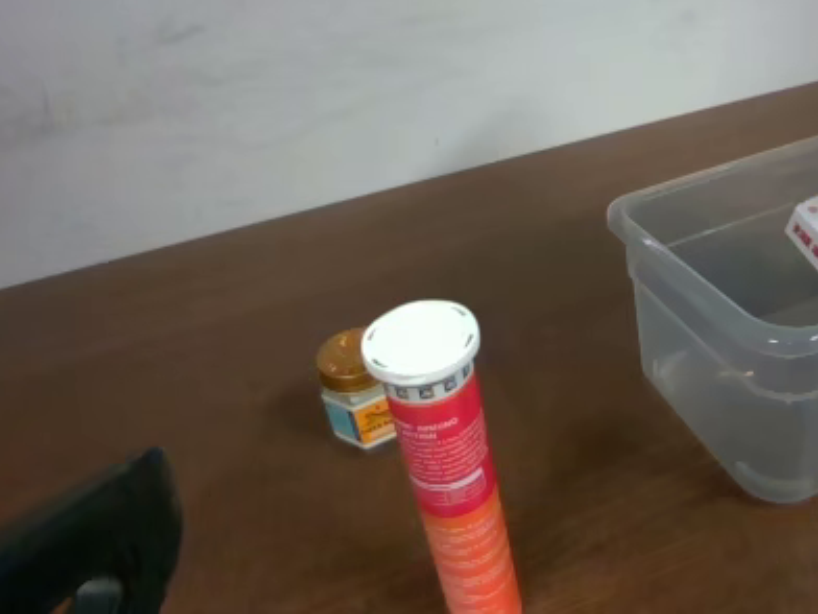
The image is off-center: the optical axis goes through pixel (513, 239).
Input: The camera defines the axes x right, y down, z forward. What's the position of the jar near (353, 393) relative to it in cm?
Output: [-7.7, 7.5, 33.1]
